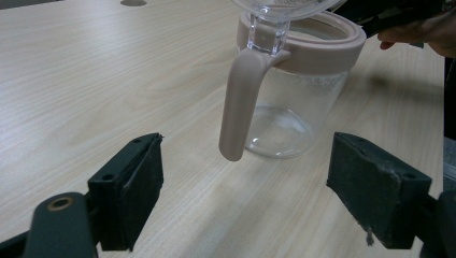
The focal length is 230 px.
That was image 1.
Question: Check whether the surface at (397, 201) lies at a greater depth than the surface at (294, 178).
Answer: No

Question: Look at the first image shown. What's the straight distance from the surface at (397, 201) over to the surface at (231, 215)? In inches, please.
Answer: 4.0 in

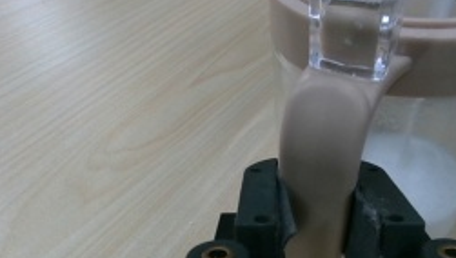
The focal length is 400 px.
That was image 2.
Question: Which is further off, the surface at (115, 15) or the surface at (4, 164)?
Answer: The surface at (115, 15)

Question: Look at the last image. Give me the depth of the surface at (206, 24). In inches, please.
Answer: 13.1 in

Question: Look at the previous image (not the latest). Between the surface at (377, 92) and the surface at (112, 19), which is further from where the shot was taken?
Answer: The surface at (112, 19)

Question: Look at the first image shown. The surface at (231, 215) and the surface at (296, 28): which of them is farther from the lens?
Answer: The surface at (296, 28)

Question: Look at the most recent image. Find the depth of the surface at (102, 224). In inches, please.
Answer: 6.9 in

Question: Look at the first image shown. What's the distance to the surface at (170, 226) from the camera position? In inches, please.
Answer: 5.5 in

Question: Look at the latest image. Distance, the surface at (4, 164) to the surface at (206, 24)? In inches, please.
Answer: 7.2 in

